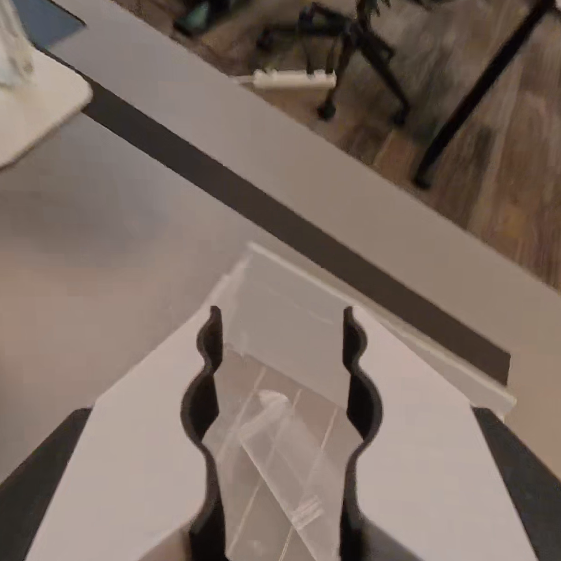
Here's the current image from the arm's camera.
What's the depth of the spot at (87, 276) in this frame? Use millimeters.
371 mm.
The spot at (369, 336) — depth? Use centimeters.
11.5 cm.
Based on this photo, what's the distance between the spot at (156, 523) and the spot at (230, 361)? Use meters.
0.307 m.
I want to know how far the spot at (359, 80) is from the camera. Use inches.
87.0 in.
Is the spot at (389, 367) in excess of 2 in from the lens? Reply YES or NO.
YES.
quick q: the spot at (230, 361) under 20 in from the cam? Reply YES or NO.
YES.
